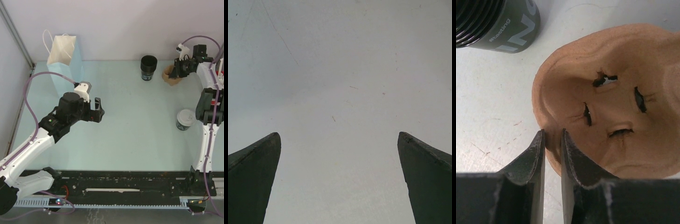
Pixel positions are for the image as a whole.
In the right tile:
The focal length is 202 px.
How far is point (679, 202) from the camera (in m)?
0.031
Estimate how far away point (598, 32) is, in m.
0.135
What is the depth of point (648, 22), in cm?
19.1
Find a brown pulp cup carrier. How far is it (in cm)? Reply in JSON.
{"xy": [645, 107], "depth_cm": 15.0}
